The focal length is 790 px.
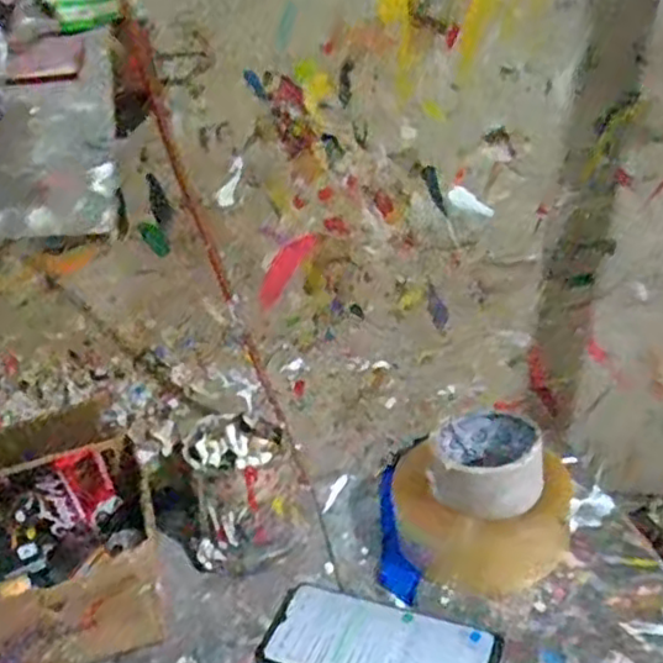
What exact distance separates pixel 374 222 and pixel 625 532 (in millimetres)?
313

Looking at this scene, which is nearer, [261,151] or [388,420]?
[261,151]

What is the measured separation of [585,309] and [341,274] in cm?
22.6

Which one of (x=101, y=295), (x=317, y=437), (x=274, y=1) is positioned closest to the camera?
(x=274, y=1)

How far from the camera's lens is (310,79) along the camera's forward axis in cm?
55.5

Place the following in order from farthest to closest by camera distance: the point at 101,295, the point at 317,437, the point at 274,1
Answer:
1. the point at 317,437
2. the point at 101,295
3. the point at 274,1

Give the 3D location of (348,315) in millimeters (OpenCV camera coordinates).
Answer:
(14, -13, 651)

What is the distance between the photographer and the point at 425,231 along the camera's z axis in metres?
0.63

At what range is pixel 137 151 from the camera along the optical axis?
55.2 cm

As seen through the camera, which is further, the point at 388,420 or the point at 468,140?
the point at 388,420

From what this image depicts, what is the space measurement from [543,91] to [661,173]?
133mm

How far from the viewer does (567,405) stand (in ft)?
2.44

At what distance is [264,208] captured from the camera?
1.944 feet

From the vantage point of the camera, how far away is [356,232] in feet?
2.02

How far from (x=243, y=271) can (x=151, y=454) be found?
18.2 cm

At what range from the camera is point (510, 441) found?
0.63m

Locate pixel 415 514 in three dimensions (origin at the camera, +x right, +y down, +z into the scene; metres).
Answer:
(0.066, 0.143, 0.613)

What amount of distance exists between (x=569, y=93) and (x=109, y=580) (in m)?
0.48

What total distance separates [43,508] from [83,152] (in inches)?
15.94

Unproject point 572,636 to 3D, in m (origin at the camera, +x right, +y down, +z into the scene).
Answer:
(0.166, 0.210, 0.538)

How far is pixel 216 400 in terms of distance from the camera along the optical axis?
657 millimetres

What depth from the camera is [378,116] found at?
57.8cm
